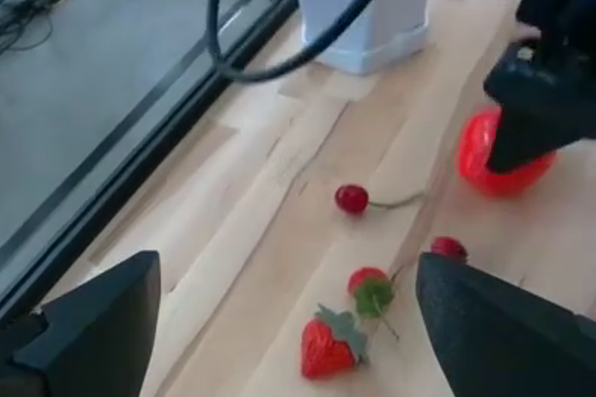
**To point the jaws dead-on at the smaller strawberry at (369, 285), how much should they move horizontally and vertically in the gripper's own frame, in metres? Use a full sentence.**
The alignment correction needed for the smaller strawberry at (369, 285) in the gripper's own frame is 0.067 metres right and 0.107 metres down.

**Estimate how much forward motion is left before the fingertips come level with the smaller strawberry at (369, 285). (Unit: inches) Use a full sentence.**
The fingertips would draw even with the smaller strawberry at (369, 285) after a forward move of 6.7 inches.

